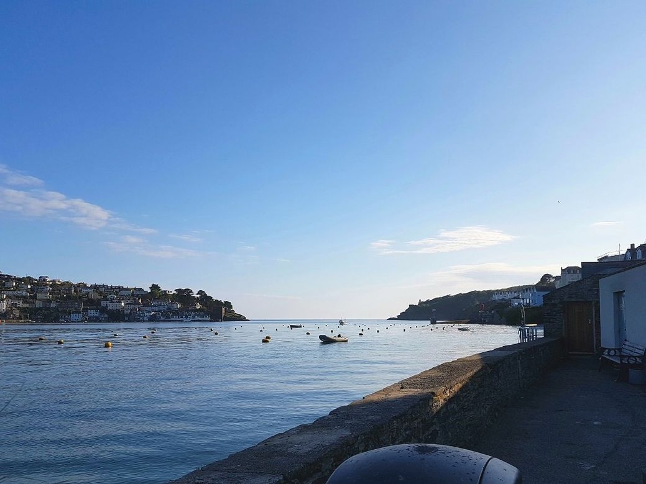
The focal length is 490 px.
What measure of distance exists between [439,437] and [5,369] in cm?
3468

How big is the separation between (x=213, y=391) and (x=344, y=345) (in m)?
40.1

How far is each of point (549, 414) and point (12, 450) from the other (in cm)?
1281

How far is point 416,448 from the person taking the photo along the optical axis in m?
2.33

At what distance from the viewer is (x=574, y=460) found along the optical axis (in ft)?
19.9

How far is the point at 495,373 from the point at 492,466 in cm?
688

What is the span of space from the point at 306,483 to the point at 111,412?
16573 millimetres

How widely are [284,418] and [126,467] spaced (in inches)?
220

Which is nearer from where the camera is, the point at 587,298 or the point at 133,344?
the point at 587,298

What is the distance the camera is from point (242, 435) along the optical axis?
45.1 ft

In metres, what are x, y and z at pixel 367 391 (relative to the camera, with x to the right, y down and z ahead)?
(1.92, 6.42, 21.11)

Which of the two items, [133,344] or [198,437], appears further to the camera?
[133,344]

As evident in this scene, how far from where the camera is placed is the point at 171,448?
12441 millimetres

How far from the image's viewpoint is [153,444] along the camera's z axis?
1289 cm

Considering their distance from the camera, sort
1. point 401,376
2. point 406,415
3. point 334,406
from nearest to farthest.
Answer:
point 406,415
point 334,406
point 401,376

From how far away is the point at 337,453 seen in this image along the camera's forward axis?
3.75 metres

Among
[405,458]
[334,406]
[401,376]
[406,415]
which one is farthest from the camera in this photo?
[401,376]

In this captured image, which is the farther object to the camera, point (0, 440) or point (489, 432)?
point (0, 440)

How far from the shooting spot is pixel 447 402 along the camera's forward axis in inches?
241

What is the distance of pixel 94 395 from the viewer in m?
21.6

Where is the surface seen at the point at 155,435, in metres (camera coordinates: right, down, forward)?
(-4.73, 5.48, 13.91)

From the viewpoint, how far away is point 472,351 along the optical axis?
41.4m

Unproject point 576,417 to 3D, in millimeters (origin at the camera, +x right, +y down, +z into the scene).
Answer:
(4299, 2983, 8353)
